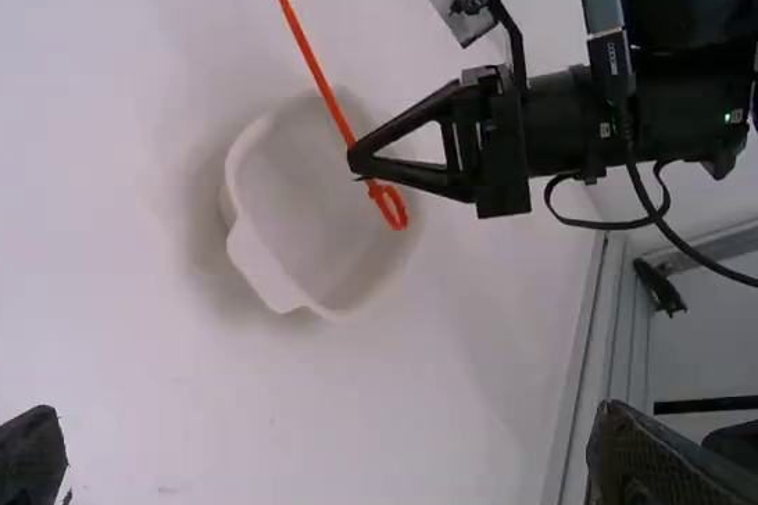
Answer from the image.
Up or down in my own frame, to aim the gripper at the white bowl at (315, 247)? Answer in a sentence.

To aim directly at the white bowl at (315, 247), the end effector must shift, in its own frame, down.

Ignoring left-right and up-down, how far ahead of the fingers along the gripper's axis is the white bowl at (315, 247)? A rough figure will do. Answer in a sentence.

The approach depth from the fingertips to the white bowl at (315, 247) is about 0.29 meters.

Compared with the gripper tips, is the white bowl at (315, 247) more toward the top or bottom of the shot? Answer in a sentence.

The white bowl at (315, 247) is nearer the top of the shot than the gripper tips.

